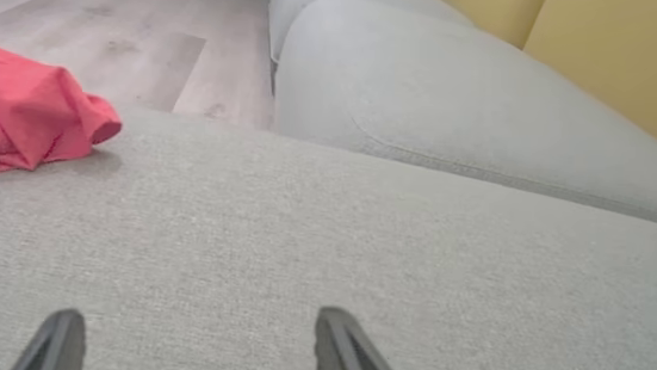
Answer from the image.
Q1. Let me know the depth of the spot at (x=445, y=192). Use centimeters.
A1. about 46.7 cm

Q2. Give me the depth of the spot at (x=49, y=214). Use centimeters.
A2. about 28.2 cm

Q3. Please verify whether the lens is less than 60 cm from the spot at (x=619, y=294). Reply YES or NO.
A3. YES

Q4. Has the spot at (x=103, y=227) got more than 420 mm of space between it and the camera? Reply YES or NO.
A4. NO

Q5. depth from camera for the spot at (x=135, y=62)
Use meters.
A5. about 1.889 m

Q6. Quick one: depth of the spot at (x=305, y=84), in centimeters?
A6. about 108.7 cm

